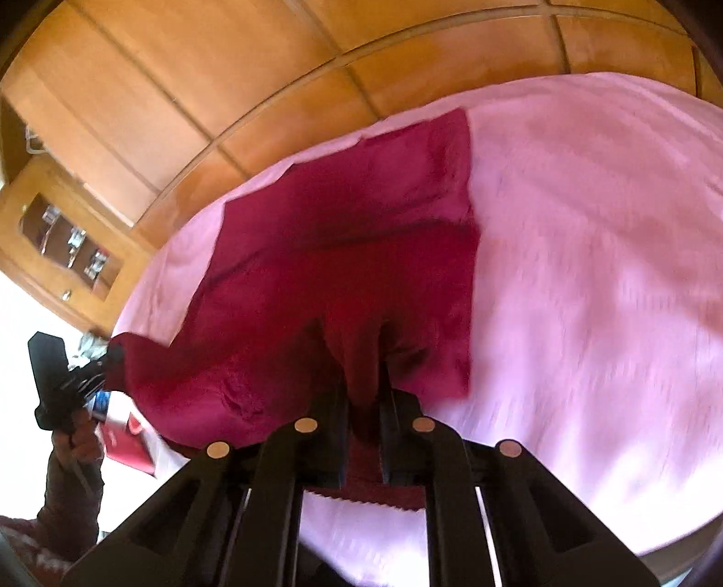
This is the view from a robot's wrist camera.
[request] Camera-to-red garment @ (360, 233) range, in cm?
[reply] 28.2 centimetres
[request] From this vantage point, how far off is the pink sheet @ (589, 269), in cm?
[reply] 15.4 centimetres
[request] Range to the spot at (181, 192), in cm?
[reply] 76.0 centimetres
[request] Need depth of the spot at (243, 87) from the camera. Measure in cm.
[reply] 44.3 centimetres
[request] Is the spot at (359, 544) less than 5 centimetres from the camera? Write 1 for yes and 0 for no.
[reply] 0
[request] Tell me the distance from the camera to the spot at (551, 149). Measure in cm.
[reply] 22.0 centimetres
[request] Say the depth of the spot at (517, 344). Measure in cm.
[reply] 16.1 centimetres
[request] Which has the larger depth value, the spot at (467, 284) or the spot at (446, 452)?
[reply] the spot at (467, 284)
